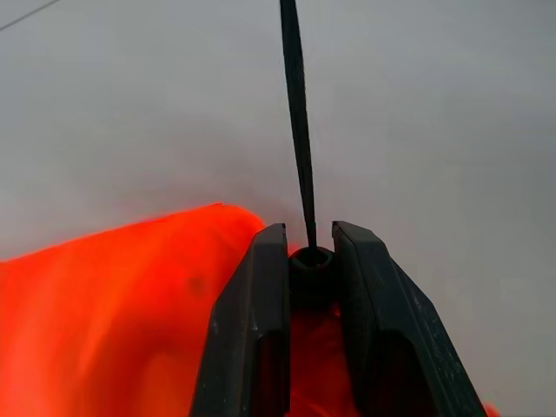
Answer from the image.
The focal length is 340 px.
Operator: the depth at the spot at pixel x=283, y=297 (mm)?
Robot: ~64 mm
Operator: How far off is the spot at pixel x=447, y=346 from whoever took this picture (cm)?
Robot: ~6.0 cm
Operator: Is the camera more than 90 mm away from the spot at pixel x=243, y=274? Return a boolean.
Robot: false
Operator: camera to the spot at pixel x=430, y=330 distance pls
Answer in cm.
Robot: ~6.1 cm
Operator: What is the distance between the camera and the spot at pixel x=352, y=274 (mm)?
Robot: ~73 mm
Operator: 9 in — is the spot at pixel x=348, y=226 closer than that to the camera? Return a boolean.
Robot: true
